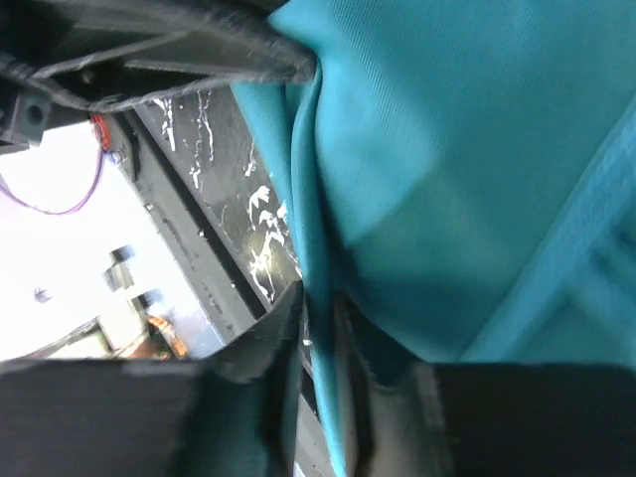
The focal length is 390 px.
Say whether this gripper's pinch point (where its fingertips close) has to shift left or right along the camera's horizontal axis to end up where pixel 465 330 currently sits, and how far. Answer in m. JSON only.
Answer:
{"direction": "right", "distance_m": 0.048}

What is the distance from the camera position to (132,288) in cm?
82.1

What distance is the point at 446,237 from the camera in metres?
0.116

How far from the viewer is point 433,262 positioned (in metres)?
0.123

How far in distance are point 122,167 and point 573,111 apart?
41.4 centimetres

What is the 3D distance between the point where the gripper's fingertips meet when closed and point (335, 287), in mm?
8

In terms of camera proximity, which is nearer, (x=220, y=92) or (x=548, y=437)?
(x=548, y=437)

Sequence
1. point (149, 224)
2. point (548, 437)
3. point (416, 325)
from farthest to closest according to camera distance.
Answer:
1. point (149, 224)
2. point (416, 325)
3. point (548, 437)

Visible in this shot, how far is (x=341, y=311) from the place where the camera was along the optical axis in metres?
0.113

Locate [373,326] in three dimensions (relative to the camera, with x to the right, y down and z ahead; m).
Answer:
(0.013, 0.022, 0.100)

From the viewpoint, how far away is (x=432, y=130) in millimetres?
104

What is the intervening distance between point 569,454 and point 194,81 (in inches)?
4.79

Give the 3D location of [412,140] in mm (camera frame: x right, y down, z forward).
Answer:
(25, -29, 109)

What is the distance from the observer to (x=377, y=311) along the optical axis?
0.464 ft

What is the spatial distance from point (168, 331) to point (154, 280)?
15.2 cm

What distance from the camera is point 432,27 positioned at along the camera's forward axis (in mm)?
93

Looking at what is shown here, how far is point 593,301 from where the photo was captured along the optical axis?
95 mm

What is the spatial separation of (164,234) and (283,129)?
297 millimetres

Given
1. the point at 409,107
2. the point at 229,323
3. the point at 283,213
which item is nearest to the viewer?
the point at 409,107

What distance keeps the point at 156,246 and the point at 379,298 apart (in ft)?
1.279

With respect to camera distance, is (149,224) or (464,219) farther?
(149,224)

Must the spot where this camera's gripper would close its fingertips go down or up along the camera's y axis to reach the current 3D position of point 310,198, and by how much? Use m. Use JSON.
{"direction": "up", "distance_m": 0.035}

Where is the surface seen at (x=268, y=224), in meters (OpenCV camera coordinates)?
(-0.029, -0.010, 0.211)

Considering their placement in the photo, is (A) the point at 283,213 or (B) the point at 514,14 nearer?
(B) the point at 514,14

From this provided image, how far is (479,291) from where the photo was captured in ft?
0.383

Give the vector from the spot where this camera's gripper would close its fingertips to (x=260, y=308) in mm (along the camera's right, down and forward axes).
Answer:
(-44, 30, 142)

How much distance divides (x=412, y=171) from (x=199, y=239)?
24.5 cm
